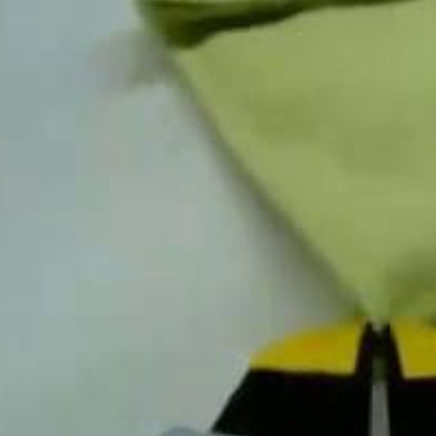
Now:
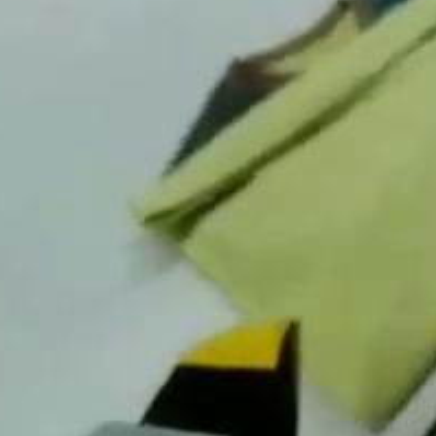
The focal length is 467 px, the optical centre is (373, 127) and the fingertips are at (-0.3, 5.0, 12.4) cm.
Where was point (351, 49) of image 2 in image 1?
out of view
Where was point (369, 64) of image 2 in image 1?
out of view
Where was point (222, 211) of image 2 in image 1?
[246, 43]
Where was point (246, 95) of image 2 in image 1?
out of view
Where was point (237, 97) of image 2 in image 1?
out of view
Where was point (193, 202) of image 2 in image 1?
[216, 16]
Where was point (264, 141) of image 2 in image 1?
out of view
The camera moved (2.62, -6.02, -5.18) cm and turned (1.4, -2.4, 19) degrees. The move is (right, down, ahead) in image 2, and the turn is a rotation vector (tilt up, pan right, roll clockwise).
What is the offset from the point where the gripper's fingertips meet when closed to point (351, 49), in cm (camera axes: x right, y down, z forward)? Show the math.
In image 1: out of view, so can't triangulate
Estimated depth ≈ 34.1 cm
Right of the camera = (x - centre x) * depth / focal length = (351 - 373) * 34.1 / 467 = -1.6 cm
Down from the camera = (y - centre y) * depth / focal length = (49 - 127) * 34.1 / 467 = -5.7 cm
From the fingertips = (right, down, depth) - fingertips = (-1.6, -5.7, 34.1) - (-0.3, 5.0, 12.4) = (-1.3, -10.7, 21.7) cm
Between the fingers? no
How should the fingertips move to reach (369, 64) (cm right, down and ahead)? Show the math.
In image 1: out of view, so can't triangulate
Estimated depth ≈ 33.3 cm
Right of the camera = (x - centre x) * depth / focal length = (369 - 373) * 33.3 / 467 = -0.3 cm
Down from the camera = (y - centre y) * depth / focal length = (64 - 127) * 33.3 / 467 = -4.5 cm
From the fingertips = (right, down, depth) - fingertips = (-0.3, -4.5, 33.3) - (-0.3, 5.0, 12.4) = (0.0, -9.5, 20.9) cm
Between the fingers? no
